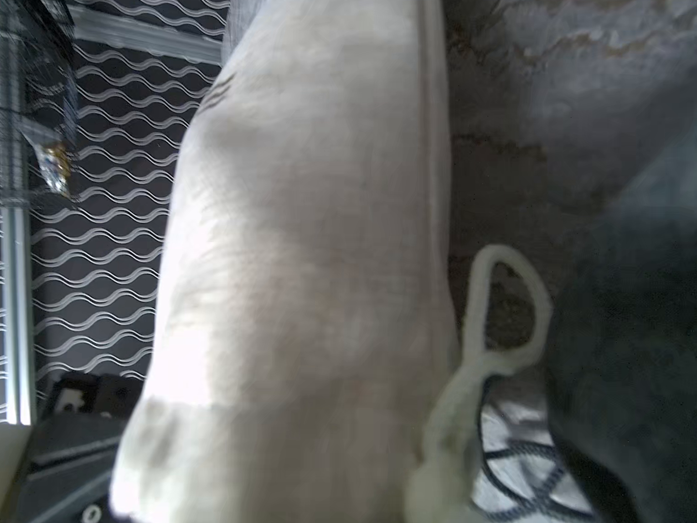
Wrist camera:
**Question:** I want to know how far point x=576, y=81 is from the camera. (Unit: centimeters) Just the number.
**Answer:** 9.6

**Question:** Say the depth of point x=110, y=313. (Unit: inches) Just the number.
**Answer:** 24.6

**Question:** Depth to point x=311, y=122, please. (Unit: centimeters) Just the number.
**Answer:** 8.2

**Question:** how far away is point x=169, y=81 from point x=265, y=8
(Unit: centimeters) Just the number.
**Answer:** 76.8

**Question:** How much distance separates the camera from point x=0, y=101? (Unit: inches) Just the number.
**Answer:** 20.7

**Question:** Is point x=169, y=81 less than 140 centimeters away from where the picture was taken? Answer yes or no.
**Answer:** yes

